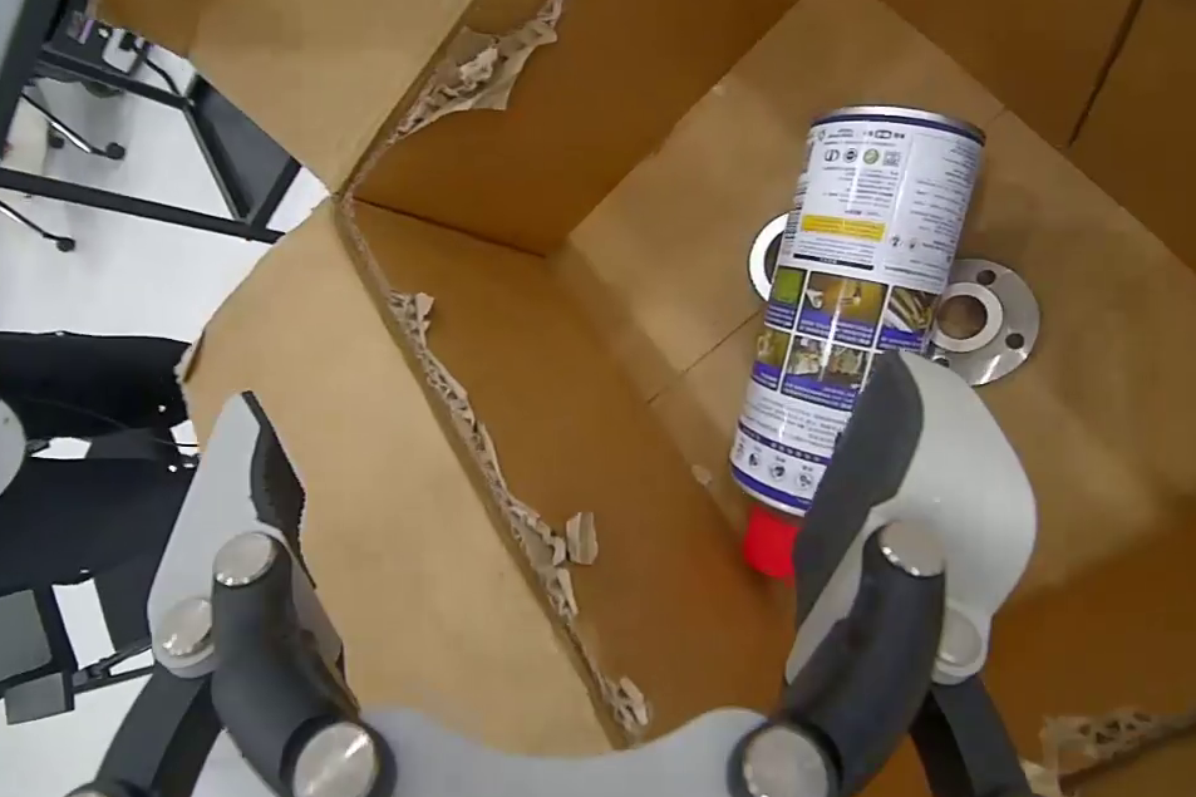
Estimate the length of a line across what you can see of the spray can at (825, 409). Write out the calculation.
Physical size ≈ 20.0 cm
Edge pixels: (782, 575), (905, 107)
Apparent size = √((905 − 782)² + (575 − 107)²) = 484 px
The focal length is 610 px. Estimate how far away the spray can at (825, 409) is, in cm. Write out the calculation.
Depth = focal length × physical size / apparent size = 610 × 20.0 / 484 = 25.2 cm
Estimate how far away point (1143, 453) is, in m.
0.236
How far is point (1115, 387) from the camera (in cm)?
24.1
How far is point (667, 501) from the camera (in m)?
0.290
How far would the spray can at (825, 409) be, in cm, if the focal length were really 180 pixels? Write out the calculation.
Depth = focal length × physical size / apparent size = 180 × 20.0 / 484 = 7.4 cm
